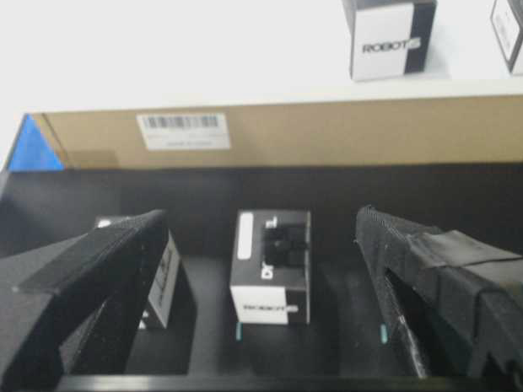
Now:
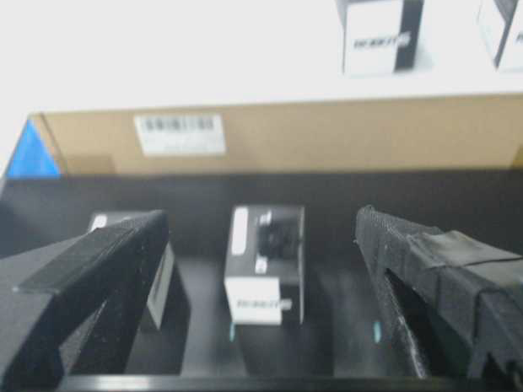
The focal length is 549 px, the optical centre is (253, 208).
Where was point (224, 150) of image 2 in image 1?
[229, 145]
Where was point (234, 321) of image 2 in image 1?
[241, 321]
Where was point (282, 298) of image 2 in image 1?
[288, 304]
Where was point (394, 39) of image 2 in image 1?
[404, 43]
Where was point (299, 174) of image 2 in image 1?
[304, 169]
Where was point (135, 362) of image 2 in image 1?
[140, 361]
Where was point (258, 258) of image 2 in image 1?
[264, 265]
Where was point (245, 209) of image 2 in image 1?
[251, 214]
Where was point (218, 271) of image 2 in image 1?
[224, 272]
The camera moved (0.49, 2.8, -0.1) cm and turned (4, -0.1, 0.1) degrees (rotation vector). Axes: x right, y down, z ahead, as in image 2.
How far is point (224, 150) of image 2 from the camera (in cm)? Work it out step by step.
Match in image 1: (229, 145)
Lens distortion: small
Without the rotation = (229, 145) rotated by (-4, 0.1, -0.1) degrees = (230, 184)
Disparity in y = 184 - 150 = 34 px
Pixels from centre = 184 - 208 = -24 px
Depth = (focal length * move down - pixels from centre * move ahead) / disparity = (549 * 2.8 - (-24) * (-0.1)) / 34 = (1537.2 - 2.4) / 34 = 1534.8 / 34 = 45.1 cm
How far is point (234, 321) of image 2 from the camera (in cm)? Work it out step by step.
Match in image 1: (241, 321)
Lens distortion: small
Without the rotation = (241, 321) rotated by (-4, 0.1, -0.1) degrees = (242, 362)
Disparity in y = 362 - 321 = 41 px
Pixels from centre = 362 - 208 = 154 px
Depth = (focal length * move down - pixels from centre * move ahead) / disparity = (549 * 2.8 - 154 * (-0.1)) / 41 = (1537.2 - (-15.4)) / 41 = 1552.6 / 41 = 37.9 cm
